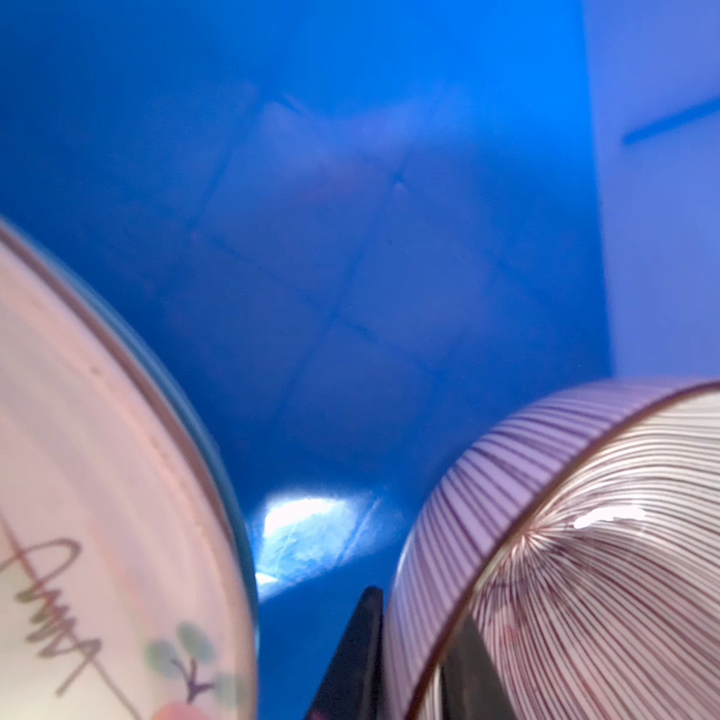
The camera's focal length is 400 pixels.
Operator: Required end-effector translation to the cream plate @ (11, 498)? Answer in inches.
Robot: 2.6 inches to the left, 1.6 inches up, 0.4 inches back
